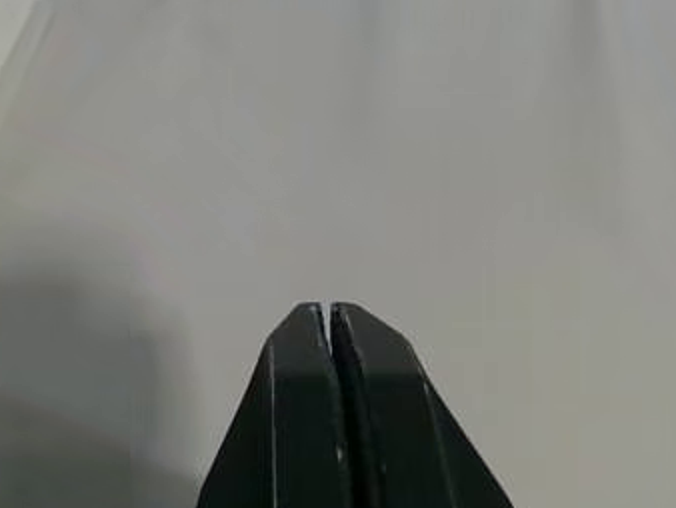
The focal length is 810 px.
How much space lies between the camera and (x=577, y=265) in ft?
1.051

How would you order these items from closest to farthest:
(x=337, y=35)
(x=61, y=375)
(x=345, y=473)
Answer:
(x=345, y=473) < (x=61, y=375) < (x=337, y=35)

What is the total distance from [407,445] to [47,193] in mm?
257

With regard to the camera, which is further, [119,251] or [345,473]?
[119,251]

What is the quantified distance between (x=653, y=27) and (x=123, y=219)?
24.8 centimetres

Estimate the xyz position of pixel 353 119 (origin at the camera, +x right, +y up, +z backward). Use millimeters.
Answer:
(5, 55, -328)

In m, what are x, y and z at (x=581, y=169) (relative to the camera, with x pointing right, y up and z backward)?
(0.098, 0.035, -0.335)

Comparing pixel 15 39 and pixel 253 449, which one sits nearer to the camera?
pixel 253 449

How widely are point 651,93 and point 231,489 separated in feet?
1.074

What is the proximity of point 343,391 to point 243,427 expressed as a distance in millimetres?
11

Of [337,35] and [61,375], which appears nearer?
[61,375]

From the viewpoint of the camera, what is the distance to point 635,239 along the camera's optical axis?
1.078 ft

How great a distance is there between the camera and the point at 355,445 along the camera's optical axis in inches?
3.12

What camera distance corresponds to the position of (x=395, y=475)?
7.3cm

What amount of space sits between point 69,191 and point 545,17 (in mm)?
219

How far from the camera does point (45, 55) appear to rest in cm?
32.1

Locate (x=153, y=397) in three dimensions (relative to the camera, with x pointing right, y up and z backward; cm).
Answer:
(-6.7, -5.2, -28.7)

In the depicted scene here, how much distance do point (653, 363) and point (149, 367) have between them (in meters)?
0.188

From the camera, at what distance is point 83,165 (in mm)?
306

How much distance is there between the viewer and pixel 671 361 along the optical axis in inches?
12.41

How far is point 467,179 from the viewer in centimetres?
32.5

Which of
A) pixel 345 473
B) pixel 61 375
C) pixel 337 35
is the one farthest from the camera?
pixel 337 35

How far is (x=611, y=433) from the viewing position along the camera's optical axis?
11.93 inches
